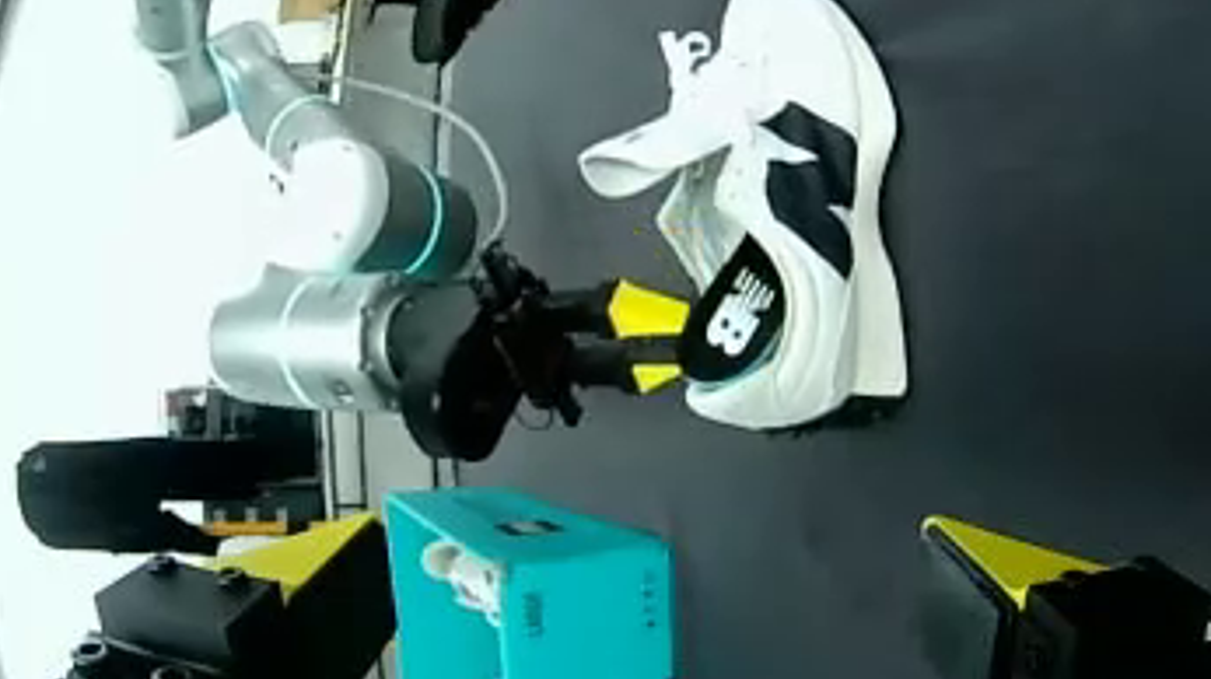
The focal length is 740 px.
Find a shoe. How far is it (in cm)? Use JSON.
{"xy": [775, 138], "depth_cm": 40.7}
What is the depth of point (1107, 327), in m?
0.303
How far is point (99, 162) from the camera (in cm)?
264.1
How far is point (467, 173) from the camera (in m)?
1.075
